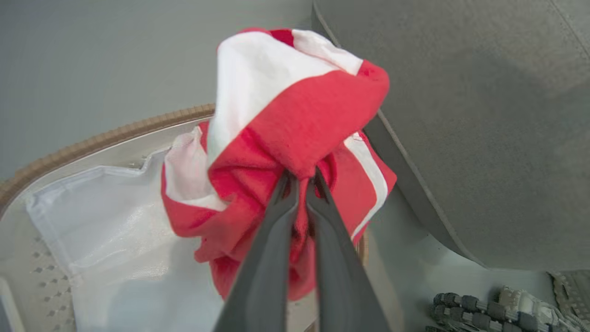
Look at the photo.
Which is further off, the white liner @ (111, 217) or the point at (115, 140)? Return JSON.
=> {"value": "white liner @ (111, 217)"}
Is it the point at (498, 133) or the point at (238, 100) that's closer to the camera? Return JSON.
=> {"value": "point at (238, 100)"}
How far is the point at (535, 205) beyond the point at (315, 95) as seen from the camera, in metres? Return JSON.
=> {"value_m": 0.140}
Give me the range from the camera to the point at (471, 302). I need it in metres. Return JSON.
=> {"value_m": 0.316}
